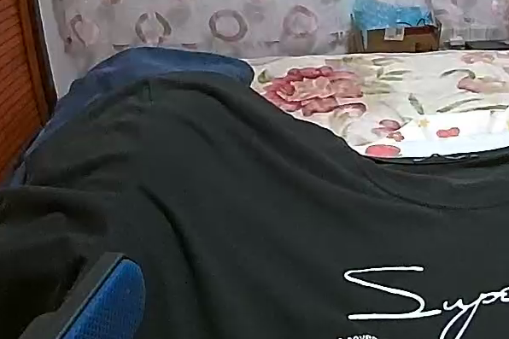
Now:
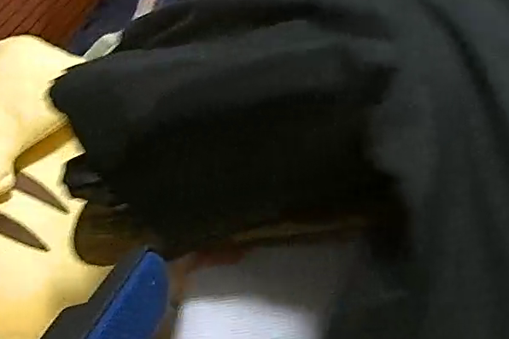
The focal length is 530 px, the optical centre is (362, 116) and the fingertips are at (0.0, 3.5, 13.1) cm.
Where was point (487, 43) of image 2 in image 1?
[219, 222]
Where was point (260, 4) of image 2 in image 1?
[36, 199]
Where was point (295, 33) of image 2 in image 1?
[52, 224]
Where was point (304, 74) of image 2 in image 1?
[42, 262]
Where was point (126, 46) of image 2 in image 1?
out of view
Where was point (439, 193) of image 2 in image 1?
out of view
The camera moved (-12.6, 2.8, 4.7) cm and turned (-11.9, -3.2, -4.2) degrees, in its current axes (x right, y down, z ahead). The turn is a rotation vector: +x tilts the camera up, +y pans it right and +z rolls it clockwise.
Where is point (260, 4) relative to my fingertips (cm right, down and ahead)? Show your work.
Match in image 1: (36, 199)
Lens distortion: too large to triangulate
Estimated depth ~ 22.4 cm
Right of the camera ~ -4.4 cm
Down from the camera ~ -4.9 cm
Offset = (right, down, depth) - fingertips = (-4.4, -4.9, 22.4) - (0.0, 3.5, 13.1) = (-4.4, -8.4, 9.3) cm
If I closed now, would that point be between the fingertips? no
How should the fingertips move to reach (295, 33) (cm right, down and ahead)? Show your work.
Match in image 1: (52, 224)
Lens distortion: too large to triangulate
Estimated depth ~ 20.7 cm
Right of the camera = (x - centre x) * depth / focal length = (295 - 362) * 20.7 / 530 = -2.6 cm
Down from the camera = (y - centre y) * depth / focal length = (33 - 116) * 20.7 / 530 = -3.2 cm
Offset = (right, down, depth) - fingertips = (-2.6, -3.2, 20.7) - (0.0, 3.5, 13.1) = (-2.6, -6.7, 7.6) cm
If I closed now, would that point be between the fingertips? no
